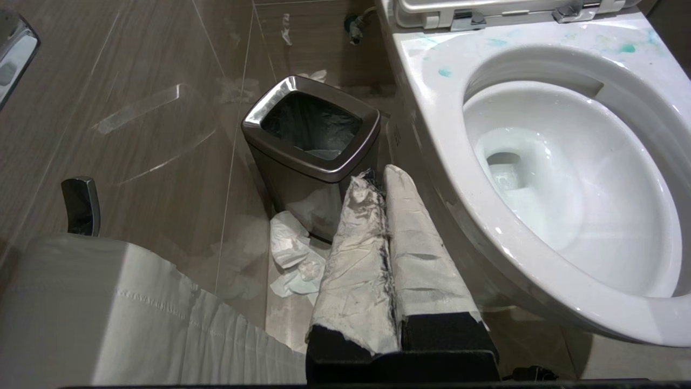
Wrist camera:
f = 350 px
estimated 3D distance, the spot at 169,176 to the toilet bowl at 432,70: 40cm
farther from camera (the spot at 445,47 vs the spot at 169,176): the spot at 445,47
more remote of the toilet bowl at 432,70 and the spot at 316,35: the spot at 316,35
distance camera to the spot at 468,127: 60cm
